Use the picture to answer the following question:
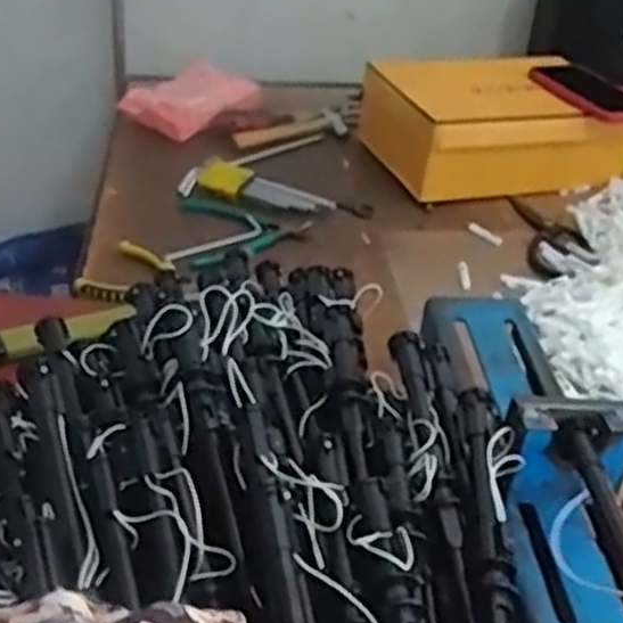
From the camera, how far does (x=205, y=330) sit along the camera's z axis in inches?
23.19

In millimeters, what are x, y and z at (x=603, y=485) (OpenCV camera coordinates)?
(164, 98, 521)

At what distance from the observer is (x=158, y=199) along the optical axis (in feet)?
3.693

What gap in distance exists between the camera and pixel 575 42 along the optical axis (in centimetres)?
127.5

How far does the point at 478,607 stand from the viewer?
0.467m

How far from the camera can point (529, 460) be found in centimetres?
55.4

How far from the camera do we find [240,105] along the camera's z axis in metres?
1.116

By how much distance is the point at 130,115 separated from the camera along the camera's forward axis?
42.49 inches

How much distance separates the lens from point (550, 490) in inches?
21.22

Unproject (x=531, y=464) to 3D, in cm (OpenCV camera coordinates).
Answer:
(13.2, 9.2, 55.2)

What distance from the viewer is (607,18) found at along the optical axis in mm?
1247
